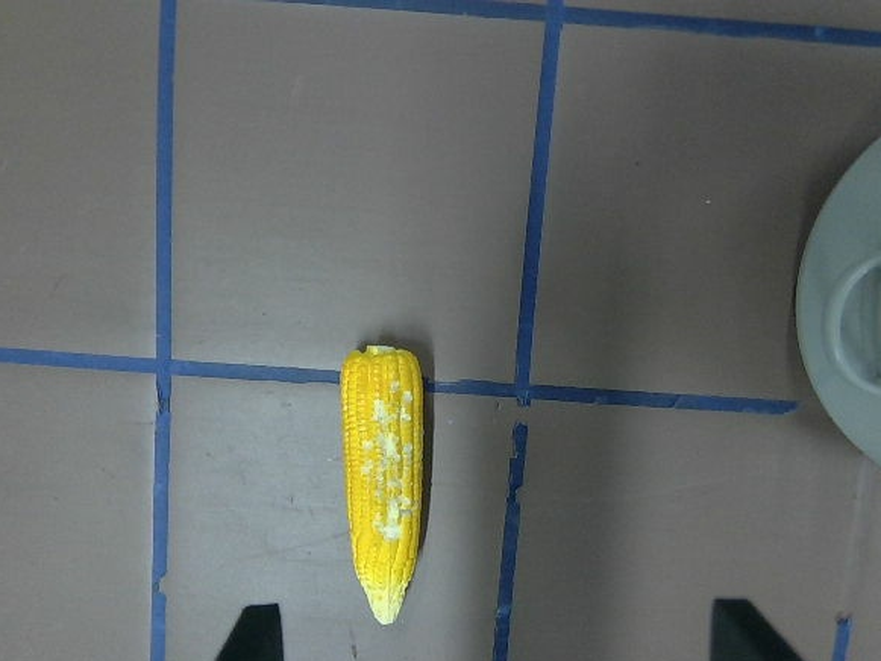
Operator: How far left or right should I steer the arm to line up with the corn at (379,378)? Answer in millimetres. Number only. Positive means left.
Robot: 48
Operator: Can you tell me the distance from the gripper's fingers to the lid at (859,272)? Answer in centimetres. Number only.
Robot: 28.3
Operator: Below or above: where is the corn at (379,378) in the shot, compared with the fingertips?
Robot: above
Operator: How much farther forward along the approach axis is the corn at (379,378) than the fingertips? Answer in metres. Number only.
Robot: 0.262
